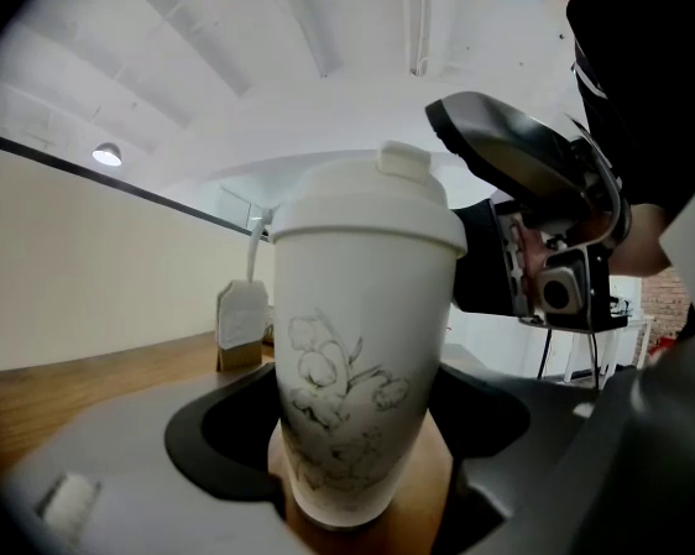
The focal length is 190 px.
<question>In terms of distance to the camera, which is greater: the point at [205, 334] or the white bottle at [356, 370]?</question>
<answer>The point at [205, 334].</answer>
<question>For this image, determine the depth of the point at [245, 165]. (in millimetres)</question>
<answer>About 1975 millimetres.</answer>
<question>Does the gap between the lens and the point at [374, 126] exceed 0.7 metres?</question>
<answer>Yep.</answer>
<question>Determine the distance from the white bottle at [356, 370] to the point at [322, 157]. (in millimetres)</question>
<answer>About 2213 millimetres.</answer>
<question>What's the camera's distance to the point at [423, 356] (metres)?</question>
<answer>About 0.064 metres.</answer>
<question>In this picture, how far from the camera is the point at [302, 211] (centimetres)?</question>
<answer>About 5.8 centimetres.</answer>
